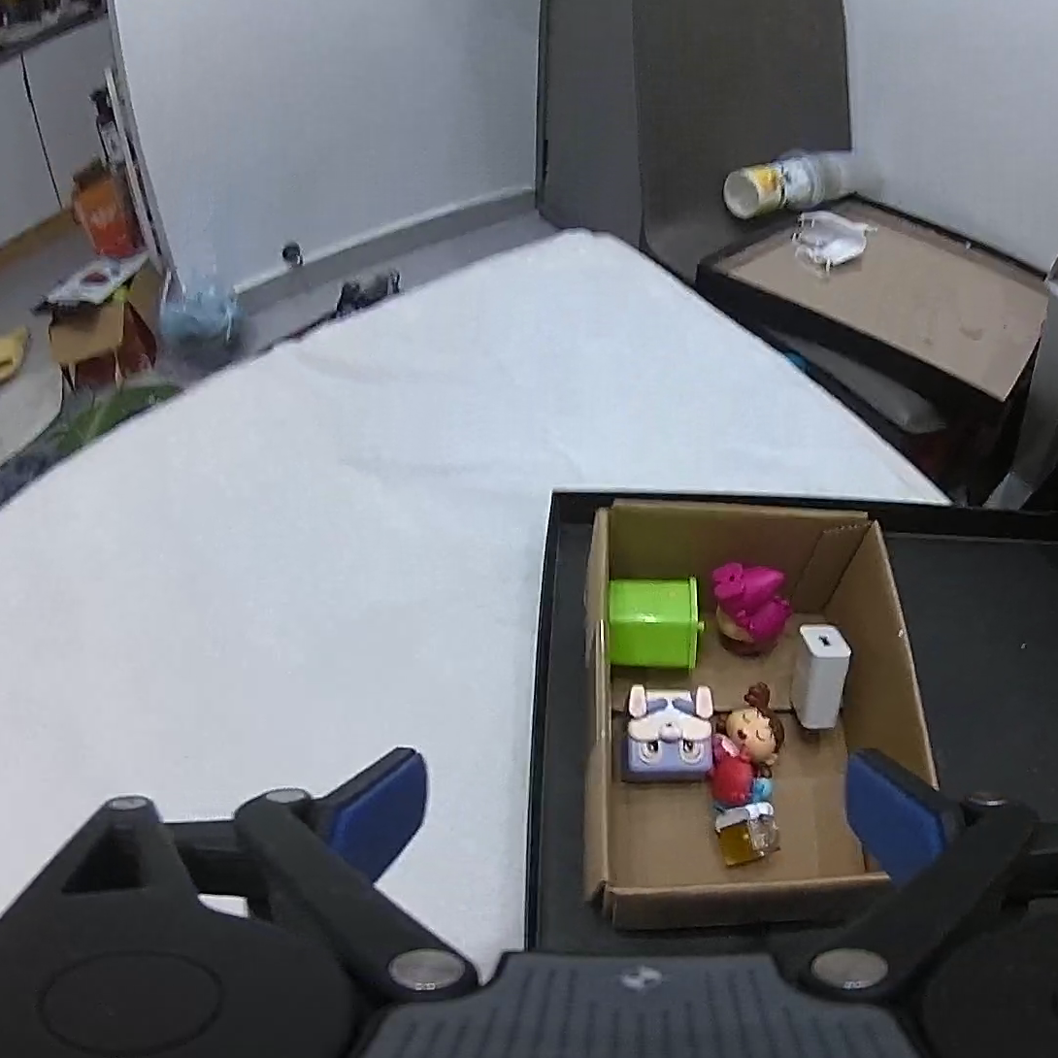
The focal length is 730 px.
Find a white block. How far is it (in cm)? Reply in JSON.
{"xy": [822, 677], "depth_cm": 36.2}
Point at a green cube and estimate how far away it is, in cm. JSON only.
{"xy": [652, 623], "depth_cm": 37.4}
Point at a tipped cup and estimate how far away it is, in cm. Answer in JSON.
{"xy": [774, 186], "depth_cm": 76.4}
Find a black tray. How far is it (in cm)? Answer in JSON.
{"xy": [1007, 638], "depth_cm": 44.5}
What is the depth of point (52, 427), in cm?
109.3
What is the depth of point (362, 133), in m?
1.196
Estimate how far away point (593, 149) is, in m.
1.310
